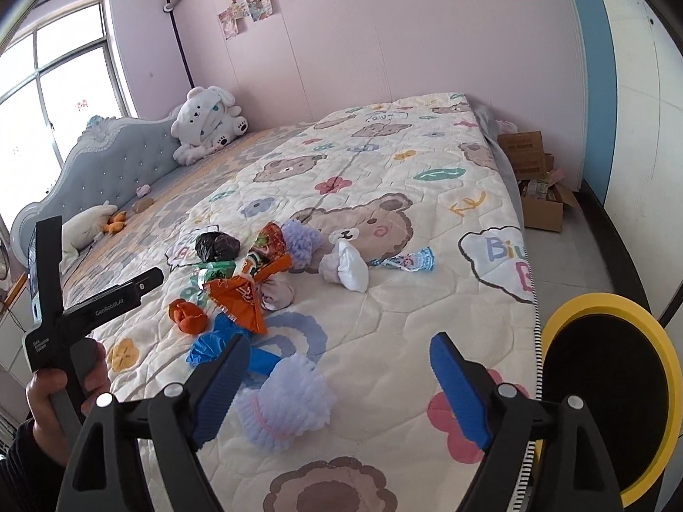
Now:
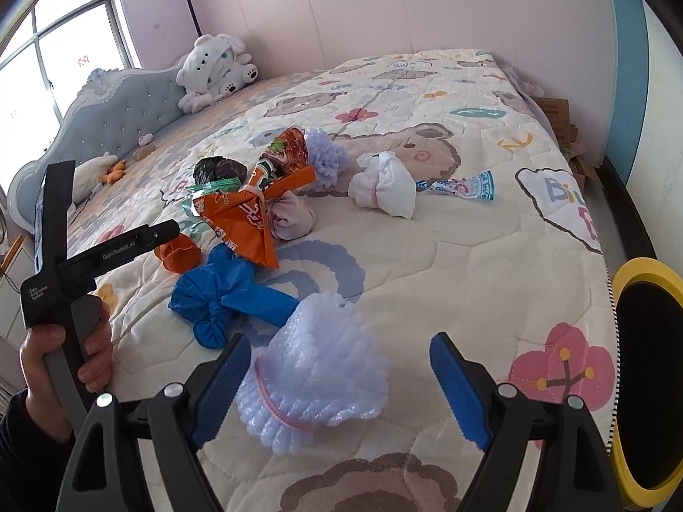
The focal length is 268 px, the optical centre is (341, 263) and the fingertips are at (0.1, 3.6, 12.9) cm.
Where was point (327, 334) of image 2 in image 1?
[293, 380]
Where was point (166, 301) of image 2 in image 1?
[183, 357]
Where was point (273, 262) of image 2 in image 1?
[263, 330]
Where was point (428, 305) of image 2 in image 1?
[370, 359]
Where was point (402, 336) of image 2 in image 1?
[349, 380]
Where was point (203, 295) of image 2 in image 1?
[214, 354]
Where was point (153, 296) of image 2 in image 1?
[171, 351]
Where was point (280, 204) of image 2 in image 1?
[266, 285]
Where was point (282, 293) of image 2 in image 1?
[270, 353]
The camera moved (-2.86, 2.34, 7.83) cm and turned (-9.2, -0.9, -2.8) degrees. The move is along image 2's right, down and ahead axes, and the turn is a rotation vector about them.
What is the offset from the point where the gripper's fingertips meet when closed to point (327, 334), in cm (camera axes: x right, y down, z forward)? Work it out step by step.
In image 1: (293, 380)
Lens distortion: too large to triangulate
Estimated depth ≈ 10.2 cm
Right of the camera = (x - centre x) × depth / focal length = (327 - 341) × 10.2 / 268 = -0.5 cm
Down from the camera = (y - centre y) × depth / focal length = (334 - 263) × 10.2 / 268 = 2.7 cm
Offset = (right, down, depth) - fingertips = (-0.5, 2.7, 10.2) - (0.1, 3.6, 12.9) = (-0.6, -0.9, -2.7) cm
Is that point where the fingertips would close? maybe
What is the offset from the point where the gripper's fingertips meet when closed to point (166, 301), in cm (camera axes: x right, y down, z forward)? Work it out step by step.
In image 1: (183, 357)
Lens distortion: too large to triangulate
Estimated depth ≈ 20.8 cm
Right of the camera ≈ -16.2 cm
Down from the camera ≈ 3.5 cm
Offset = (right, down, depth) - fingertips = (-16.2, 3.5, 20.8) - (0.1, 3.6, 12.9) = (-16.3, -0.1, 7.9) cm
Is that point where the fingertips would close? no
